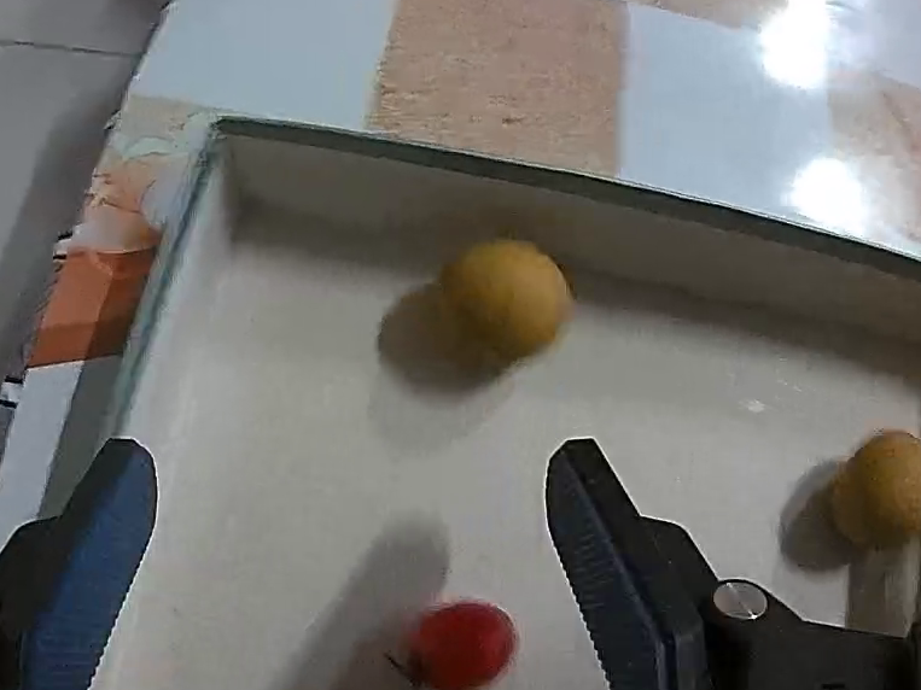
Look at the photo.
Question: Could you tell me the width of the tan round fruit at (507, 291) in inches?
Answer: 1.0 inches

Question: Depth comparison between the tan round fruit at (507, 291) and the red tomato at (460, 645): which is farther?
Answer: The tan round fruit

